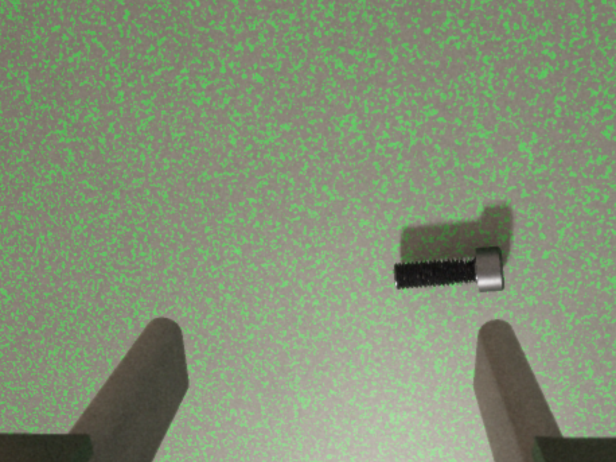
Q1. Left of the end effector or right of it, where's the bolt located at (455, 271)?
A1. right

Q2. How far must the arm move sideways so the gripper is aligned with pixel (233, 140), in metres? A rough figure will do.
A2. left 0.05 metres

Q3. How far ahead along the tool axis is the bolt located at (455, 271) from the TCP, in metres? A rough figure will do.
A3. 0.09 metres

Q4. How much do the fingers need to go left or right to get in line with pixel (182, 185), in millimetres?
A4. left 78 millimetres

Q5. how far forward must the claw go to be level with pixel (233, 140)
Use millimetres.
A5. 128 millimetres

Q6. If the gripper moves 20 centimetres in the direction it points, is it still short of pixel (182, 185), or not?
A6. nope

